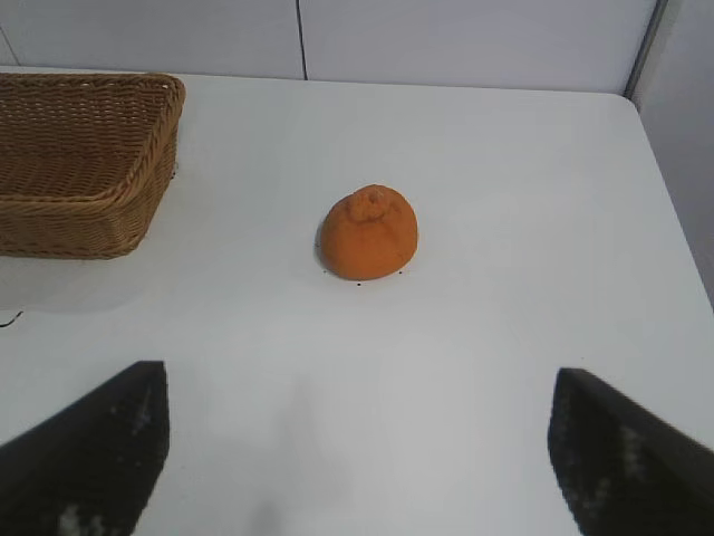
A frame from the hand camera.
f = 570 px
Say whether pixel column 413, row 117 sits closer to the lens than pixel column 248, row 520 does. Return a boolean.
False
What's the straight distance from pixel column 248, row 520 over to pixel column 679, row 414 (m)? No need to be exact.
About 0.28 metres.
checking depth order, pixel column 679, row 414 or pixel column 451, row 105 nearer the camera?
Pixel column 679, row 414.
Work out how far pixel column 464, row 462 is from the camera's viewpoint. [m] No need to be exact.
About 0.36 metres.
Quick one: depth of pixel column 281, row 486 (m)? No need to be exact.
About 0.35 metres.
